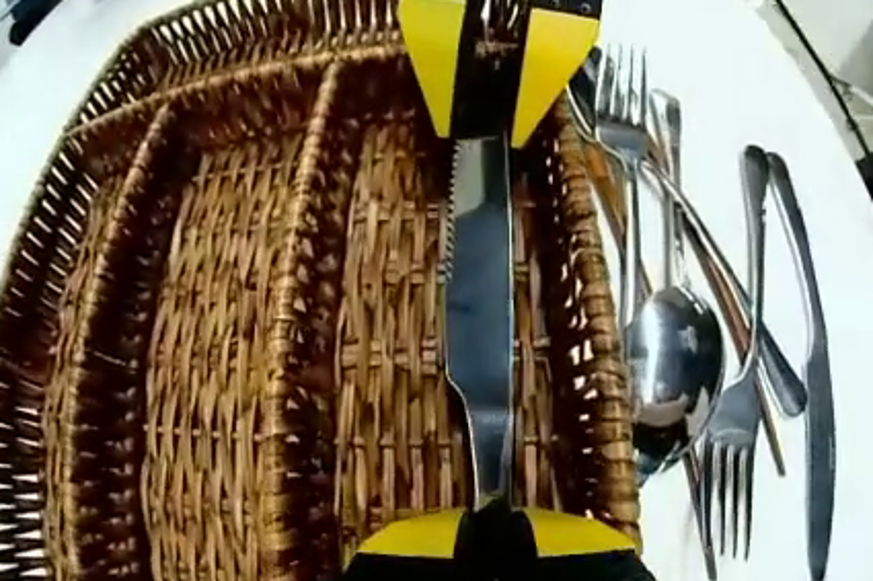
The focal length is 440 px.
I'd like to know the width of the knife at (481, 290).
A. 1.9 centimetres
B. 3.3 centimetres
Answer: A.
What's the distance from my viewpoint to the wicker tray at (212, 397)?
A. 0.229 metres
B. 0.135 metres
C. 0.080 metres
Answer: B.
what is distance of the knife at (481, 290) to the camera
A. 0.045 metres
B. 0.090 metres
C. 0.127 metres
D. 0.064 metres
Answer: C.
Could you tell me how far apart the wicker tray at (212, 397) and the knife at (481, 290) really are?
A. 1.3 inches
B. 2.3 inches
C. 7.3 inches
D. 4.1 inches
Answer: D.
